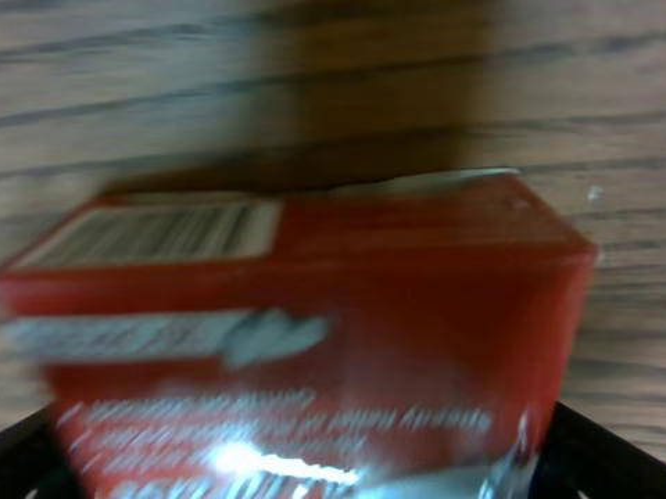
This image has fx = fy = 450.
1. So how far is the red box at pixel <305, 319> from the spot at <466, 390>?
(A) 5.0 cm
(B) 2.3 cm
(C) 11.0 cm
(B)
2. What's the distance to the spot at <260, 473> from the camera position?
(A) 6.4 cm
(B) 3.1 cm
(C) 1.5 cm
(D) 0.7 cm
(A)
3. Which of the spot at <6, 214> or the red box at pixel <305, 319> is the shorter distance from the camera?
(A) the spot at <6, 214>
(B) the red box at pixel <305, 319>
(B)
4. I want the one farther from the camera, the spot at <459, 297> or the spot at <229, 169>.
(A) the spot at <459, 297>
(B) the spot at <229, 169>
(B)
